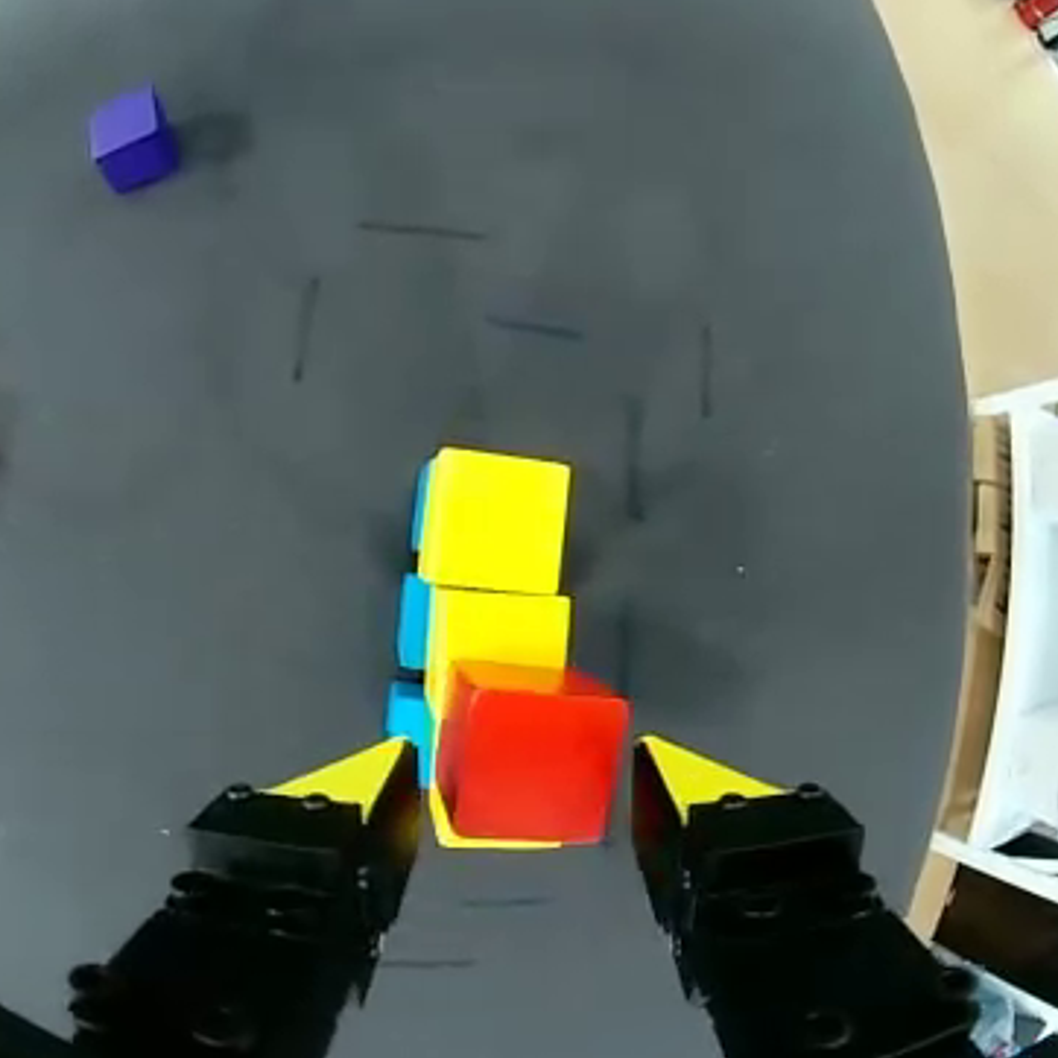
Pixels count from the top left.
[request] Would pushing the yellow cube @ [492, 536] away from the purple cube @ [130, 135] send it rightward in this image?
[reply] yes
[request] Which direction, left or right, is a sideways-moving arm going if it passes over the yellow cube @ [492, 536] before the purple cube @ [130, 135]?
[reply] left
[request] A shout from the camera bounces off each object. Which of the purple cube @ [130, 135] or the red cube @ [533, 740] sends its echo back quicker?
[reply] the red cube
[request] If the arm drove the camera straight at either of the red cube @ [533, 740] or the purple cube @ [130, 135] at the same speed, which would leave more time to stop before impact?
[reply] the purple cube
